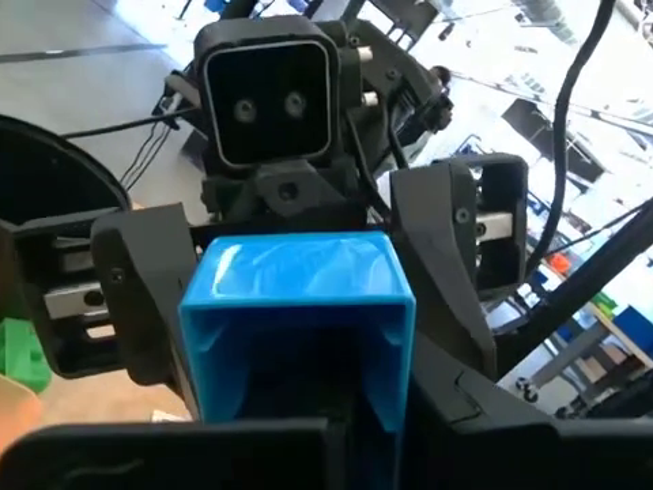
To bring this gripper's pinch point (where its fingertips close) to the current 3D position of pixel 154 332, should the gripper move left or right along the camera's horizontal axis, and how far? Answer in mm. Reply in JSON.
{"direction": "left", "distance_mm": 66}

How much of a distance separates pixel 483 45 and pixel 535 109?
0.826 m

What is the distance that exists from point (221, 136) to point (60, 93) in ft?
10.480

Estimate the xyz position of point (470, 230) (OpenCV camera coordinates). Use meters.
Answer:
(0.050, -0.005, 0.153)

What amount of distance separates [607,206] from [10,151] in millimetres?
4975

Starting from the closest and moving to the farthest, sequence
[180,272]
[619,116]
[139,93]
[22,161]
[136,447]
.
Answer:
[136,447] → [180,272] → [22,161] → [139,93] → [619,116]

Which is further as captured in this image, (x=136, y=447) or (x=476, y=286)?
(x=476, y=286)

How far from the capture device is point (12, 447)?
3.5 centimetres

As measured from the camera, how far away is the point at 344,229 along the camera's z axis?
0.169 meters

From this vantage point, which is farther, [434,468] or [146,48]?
[146,48]

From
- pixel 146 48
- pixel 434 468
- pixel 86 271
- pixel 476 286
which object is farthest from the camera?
pixel 146 48

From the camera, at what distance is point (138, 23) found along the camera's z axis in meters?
4.596

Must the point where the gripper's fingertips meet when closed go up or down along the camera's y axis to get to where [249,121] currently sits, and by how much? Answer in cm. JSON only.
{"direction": "up", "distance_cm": 6.7}

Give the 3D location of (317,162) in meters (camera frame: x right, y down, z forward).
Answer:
(-0.004, -0.034, 0.181)

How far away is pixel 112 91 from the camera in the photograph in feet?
10.655

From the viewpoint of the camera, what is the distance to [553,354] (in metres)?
3.934

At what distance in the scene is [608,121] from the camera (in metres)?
4.123

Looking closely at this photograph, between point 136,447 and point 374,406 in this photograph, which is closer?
point 136,447

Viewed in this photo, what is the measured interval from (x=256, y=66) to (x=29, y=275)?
0.107 metres

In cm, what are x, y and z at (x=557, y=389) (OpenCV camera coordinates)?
(193.5, 121.7, 368.4)

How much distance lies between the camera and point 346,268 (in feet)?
0.226

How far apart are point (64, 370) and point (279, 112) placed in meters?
0.123

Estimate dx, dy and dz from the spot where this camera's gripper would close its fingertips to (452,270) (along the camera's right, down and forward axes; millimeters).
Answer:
(25, -13, 12)

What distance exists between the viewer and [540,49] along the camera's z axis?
4.263 meters

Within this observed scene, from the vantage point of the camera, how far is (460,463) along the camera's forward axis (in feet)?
0.175

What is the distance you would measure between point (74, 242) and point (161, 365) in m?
0.053

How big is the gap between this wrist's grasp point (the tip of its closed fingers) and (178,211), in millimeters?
70
